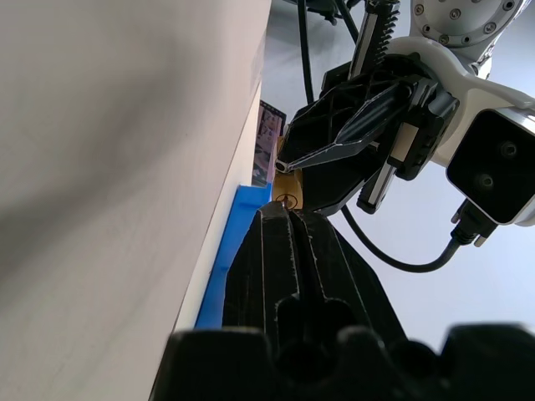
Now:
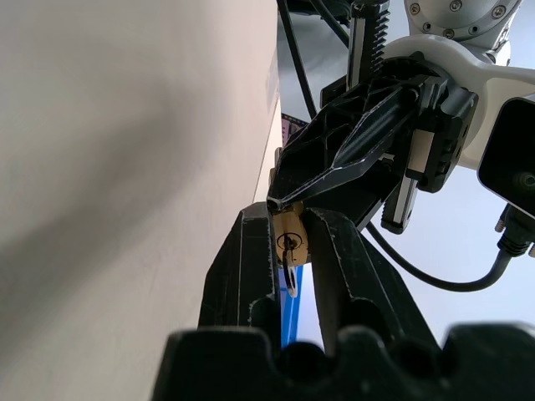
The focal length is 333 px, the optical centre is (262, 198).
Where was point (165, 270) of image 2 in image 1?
[142, 231]
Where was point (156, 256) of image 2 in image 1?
[137, 216]
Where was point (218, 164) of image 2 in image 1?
[202, 134]
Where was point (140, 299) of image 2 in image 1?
[117, 256]
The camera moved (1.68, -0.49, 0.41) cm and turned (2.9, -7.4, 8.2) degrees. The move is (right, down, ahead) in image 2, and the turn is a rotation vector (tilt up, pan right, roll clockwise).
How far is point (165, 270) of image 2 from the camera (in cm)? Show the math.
In image 1: (142, 231)
Lens distortion: small
Without the rotation = (142, 231) rotated by (-2.9, 7.4, -8.2) degrees = (195, 260)
Parallax in x = 195 - 165 = 30 px
Pixels from centre = 195 - 262 = -67 px
Depth = (focal length * move right - pixels from centre * move ahead) / parallax = (333 * 1.68 - (-67) * 0.41) / 30 = (559.44 - (-27.47)) / 30 = 586.91 / 30 = 19.6 cm
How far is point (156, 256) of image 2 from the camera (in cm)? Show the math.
In image 1: (137, 216)
Lens distortion: small
Without the rotation = (137, 216) rotated by (-2.9, 7.4, -8.2) degrees = (188, 246)
Parallax in x = 188 - 156 = 32 px
Pixels from centre = 188 - 262 = -74 px
Depth = (focal length * move right - pixels from centre * move ahead) / parallax = (333 * 1.68 - (-74) * 0.41) / 32 = (559.44 - (-30.34)) / 32 = 589.78 / 32 = 18.4 cm
